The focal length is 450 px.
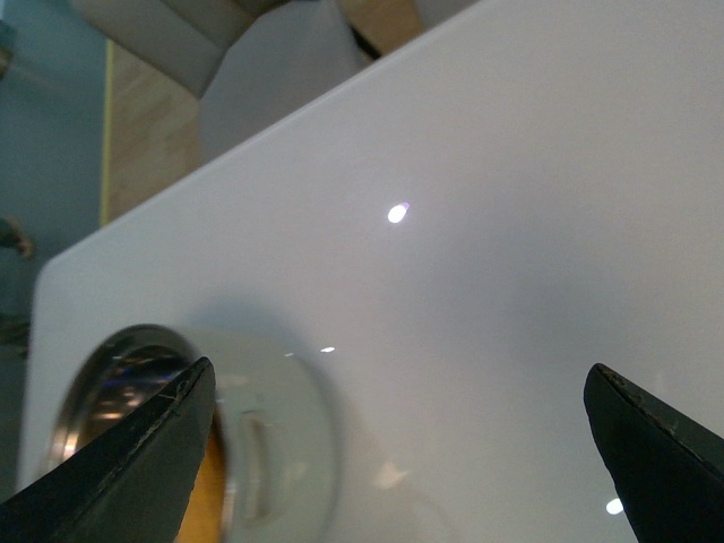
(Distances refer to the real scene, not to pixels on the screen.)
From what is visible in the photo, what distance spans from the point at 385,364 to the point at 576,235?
7.71 inches

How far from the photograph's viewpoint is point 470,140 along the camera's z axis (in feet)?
1.41

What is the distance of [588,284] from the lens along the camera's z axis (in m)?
0.35

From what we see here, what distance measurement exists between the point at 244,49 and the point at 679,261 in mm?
1072

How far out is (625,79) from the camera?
14.52 inches

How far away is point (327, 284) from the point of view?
0.47 m

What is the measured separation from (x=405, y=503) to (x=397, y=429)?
59 millimetres

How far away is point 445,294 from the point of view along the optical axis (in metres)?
0.40

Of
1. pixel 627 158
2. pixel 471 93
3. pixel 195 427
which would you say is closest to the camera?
pixel 195 427

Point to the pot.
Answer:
(207, 493)

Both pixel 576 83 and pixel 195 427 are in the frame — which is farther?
pixel 576 83

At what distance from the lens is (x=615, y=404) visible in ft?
0.29

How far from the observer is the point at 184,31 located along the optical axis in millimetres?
1033

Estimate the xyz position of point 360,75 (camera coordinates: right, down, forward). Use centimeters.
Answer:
(-0.3, -23.4, 52.0)

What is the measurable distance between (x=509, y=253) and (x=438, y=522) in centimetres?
22.5

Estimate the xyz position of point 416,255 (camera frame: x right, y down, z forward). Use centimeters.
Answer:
(5.1, -2.1, 42.7)

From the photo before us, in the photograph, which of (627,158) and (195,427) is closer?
(195,427)

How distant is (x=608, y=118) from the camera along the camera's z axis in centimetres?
36.9
